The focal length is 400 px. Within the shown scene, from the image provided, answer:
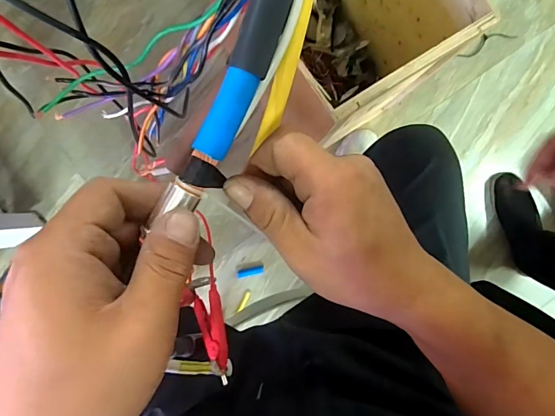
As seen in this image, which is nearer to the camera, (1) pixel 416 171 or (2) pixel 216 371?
(2) pixel 216 371

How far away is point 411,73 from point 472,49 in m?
0.638

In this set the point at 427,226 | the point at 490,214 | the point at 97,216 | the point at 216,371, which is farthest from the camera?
the point at 490,214

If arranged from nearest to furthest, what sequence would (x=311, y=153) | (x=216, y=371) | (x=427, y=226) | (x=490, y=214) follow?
(x=311, y=153), (x=216, y=371), (x=427, y=226), (x=490, y=214)

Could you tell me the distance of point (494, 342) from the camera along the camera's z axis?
21.9 centimetres

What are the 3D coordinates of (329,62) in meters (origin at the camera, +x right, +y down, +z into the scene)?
(0.119, -0.320, 0.880)

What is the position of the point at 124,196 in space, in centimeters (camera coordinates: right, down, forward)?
(-6.9, -0.5, 18.8)

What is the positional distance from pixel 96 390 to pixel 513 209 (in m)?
1.094

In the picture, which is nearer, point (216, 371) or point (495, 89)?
point (216, 371)

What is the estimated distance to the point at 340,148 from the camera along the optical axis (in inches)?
39.48

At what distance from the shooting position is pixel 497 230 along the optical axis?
1.005 meters

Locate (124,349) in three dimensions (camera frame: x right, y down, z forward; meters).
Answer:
(-0.056, 0.052, 0.151)

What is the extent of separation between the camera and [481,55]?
1.027 m

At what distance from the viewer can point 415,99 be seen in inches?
40.06

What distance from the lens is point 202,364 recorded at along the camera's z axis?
361mm

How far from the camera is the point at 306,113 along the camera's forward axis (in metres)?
0.643

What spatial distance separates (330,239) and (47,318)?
0.388ft

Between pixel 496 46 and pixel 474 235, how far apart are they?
50.5cm

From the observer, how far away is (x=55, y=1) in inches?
40.49

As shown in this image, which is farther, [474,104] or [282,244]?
[474,104]

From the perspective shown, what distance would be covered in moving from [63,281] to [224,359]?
259 mm

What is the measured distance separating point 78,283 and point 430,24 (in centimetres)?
71.2

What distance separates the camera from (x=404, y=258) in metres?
0.202
